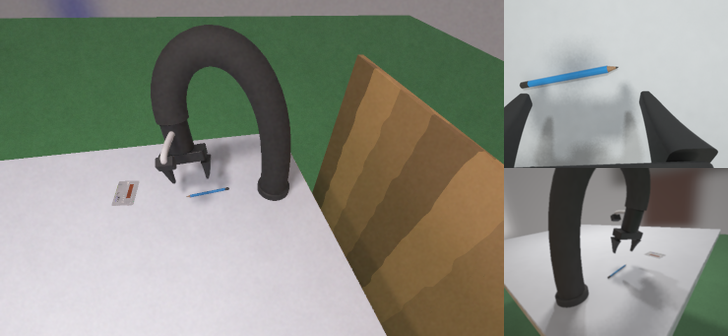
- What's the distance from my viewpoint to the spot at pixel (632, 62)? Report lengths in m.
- 0.177 m
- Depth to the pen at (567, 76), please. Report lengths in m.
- 0.183 m
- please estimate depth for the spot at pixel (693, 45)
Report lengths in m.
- 0.164 m
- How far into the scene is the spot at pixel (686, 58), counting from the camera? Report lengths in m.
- 0.170 m
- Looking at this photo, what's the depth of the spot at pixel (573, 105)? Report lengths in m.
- 0.206 m
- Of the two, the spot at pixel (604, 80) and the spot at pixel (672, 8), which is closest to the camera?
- the spot at pixel (672, 8)
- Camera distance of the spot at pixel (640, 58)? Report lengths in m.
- 0.175 m
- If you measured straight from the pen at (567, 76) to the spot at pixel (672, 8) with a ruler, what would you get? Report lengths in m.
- 0.121 m
